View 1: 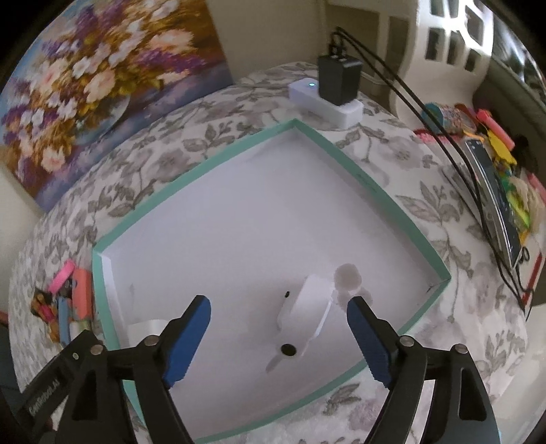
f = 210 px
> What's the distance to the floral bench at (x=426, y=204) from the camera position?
7.3 inches
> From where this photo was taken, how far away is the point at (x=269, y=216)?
7.7 inches
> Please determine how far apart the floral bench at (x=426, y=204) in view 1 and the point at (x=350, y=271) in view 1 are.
4.8 inches
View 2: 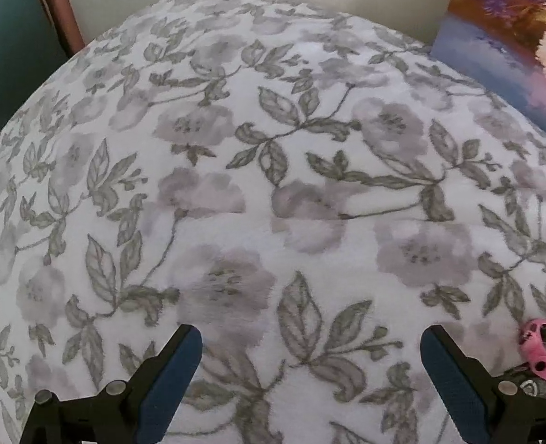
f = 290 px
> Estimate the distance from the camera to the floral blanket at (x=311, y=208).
7.4 inches
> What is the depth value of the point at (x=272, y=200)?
7.5 inches
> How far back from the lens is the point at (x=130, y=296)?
6.7 inches
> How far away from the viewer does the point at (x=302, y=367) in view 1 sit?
5.6 inches
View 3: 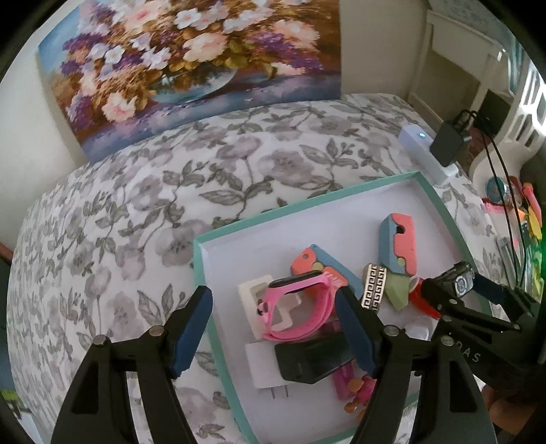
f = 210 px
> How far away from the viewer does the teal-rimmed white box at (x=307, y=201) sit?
8.2 inches
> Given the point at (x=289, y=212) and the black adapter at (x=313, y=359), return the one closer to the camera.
the black adapter at (x=313, y=359)
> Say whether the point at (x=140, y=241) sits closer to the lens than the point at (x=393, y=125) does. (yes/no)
yes
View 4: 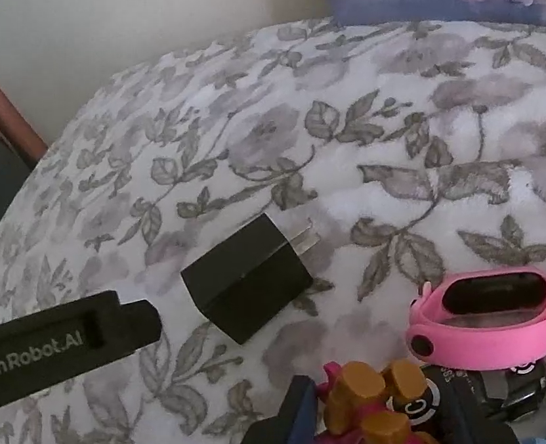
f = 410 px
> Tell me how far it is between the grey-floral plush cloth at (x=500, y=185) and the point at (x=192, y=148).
9.8 inches
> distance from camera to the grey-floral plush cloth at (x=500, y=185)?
7.0 inches
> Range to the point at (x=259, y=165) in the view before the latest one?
10.8 inches
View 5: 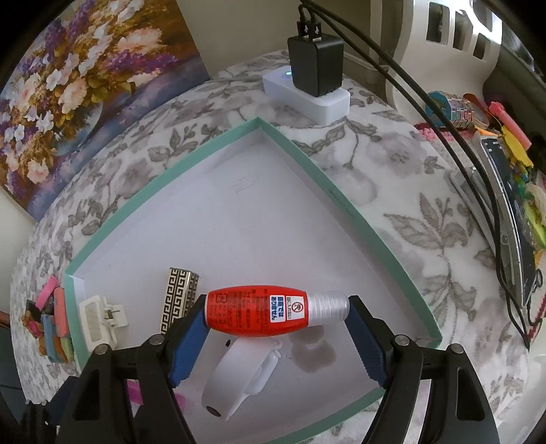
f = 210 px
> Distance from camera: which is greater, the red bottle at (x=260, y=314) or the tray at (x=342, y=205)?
the tray
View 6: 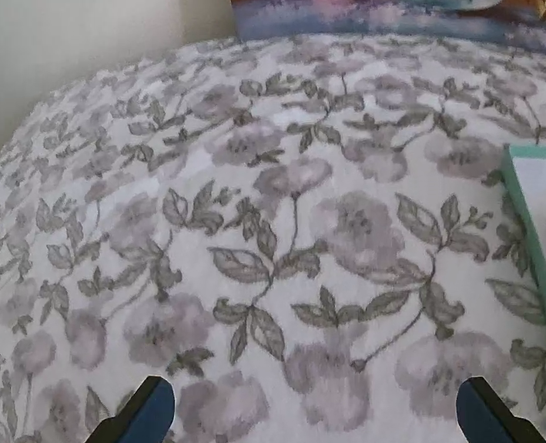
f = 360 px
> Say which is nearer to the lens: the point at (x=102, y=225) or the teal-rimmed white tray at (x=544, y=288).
the teal-rimmed white tray at (x=544, y=288)
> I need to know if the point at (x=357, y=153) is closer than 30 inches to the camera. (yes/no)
yes
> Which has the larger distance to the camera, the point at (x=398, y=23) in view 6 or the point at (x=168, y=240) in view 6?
the point at (x=398, y=23) in view 6
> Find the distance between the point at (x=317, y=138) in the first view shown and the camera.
7.9 inches
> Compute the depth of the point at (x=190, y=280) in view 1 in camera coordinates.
7.1 inches
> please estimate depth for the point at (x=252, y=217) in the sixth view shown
11.8 inches
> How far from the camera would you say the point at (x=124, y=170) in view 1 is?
10.6 inches
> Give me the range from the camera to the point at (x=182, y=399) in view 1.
5.4 inches
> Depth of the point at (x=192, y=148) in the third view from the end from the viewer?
13.5 inches
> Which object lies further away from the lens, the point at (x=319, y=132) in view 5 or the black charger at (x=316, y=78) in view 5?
the point at (x=319, y=132) in view 5
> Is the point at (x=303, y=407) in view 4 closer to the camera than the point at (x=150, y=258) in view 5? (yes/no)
yes
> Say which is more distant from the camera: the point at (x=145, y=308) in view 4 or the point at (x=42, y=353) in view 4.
the point at (x=145, y=308) in view 4
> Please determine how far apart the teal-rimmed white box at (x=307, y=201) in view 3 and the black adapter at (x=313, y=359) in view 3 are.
5.8 inches
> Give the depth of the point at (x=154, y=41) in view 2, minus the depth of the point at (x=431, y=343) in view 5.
8.7 inches
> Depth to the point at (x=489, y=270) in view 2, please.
6.2 inches
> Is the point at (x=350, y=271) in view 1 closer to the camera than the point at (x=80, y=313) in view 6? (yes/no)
yes
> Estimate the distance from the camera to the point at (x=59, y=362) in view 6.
10.2 inches
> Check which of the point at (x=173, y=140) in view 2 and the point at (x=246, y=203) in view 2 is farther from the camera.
the point at (x=173, y=140) in view 2
